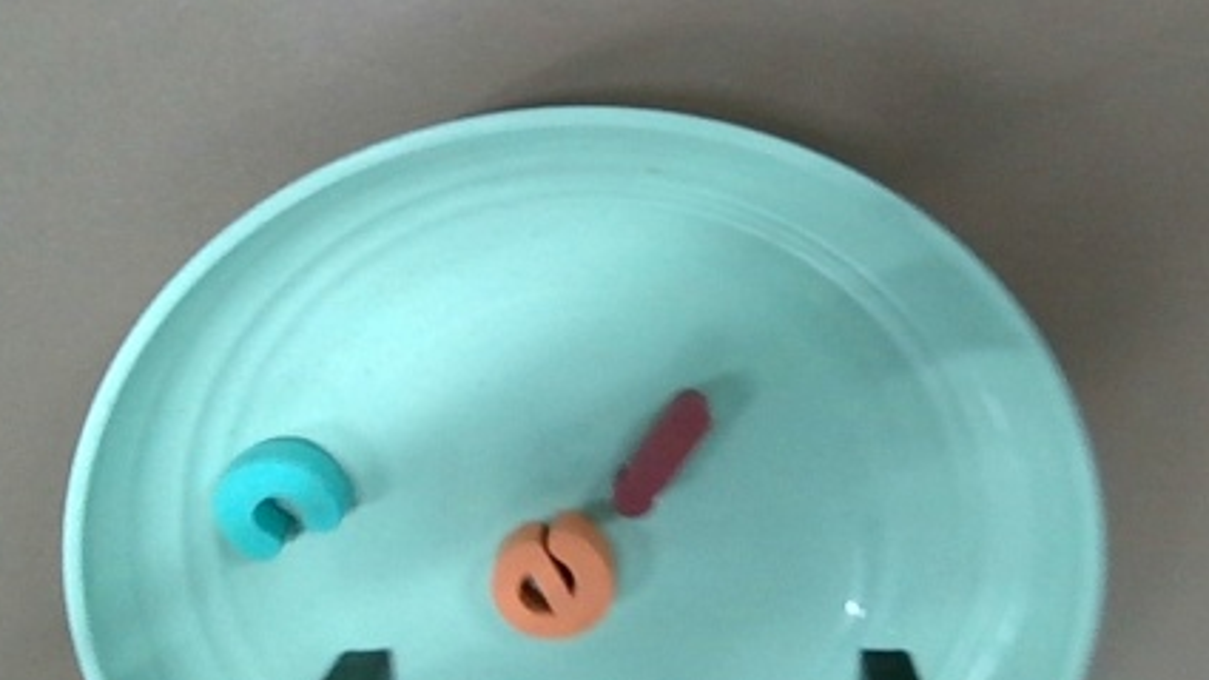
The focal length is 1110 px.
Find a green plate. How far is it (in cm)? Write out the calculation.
Position in the image: (479, 297)
Edges: (66, 529), (1099, 529)
Span in the image = 1099 − 66 = 1033 px
Actual span ≈ 19.1 cm
Distance = focal length × actual span ÷ span in the image = 1110 × 19.1 ÷ 1033 = 20.5 cm
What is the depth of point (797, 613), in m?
0.236
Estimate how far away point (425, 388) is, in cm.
21.7
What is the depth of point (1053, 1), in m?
0.207
